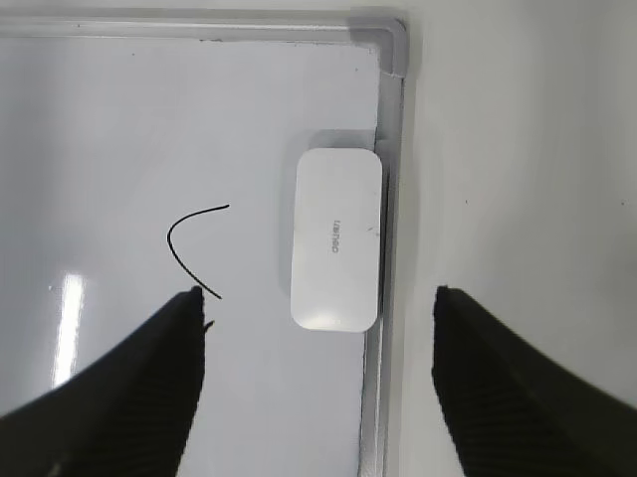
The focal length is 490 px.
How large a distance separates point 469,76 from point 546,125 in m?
0.068

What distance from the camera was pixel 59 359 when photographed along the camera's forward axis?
15.27 inches

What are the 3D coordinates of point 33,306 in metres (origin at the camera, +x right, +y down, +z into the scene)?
(-0.229, 0.069, 0.393)

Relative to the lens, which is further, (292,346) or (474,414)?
(292,346)

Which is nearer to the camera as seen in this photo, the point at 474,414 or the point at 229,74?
the point at 474,414

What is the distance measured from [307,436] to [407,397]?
8.0 centimetres

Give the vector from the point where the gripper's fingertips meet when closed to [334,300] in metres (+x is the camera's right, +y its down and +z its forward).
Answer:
(0.011, 0.031, 0.218)

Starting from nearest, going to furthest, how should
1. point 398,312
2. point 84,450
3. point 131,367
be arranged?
point 84,450, point 131,367, point 398,312

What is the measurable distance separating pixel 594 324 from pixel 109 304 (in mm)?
365

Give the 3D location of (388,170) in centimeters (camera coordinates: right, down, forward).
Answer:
(5.2, -3.8, 37.3)

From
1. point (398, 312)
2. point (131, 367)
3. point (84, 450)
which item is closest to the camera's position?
point (84, 450)

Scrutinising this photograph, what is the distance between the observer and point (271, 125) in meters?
0.383

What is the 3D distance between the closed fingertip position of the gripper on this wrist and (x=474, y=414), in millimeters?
42

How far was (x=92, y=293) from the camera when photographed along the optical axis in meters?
0.388

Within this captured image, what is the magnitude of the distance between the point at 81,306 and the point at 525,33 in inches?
15.88

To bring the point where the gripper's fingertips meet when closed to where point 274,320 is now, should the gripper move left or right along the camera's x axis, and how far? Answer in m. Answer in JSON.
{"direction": "left", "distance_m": 0.034}

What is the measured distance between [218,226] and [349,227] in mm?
109

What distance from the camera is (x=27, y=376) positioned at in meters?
0.390

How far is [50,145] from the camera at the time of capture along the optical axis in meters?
0.400

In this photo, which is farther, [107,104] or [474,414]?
[107,104]

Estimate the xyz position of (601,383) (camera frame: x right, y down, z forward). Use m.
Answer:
(0.201, 0.117, 0.353)

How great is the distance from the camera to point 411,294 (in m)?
0.369

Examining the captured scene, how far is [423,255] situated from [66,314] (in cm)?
28.4

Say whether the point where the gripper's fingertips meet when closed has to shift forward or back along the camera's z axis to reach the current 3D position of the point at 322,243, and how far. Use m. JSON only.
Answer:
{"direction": "forward", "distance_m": 0.221}

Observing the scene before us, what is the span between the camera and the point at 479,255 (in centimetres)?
36.6

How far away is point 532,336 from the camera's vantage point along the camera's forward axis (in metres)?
0.359

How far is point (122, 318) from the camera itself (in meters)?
0.385
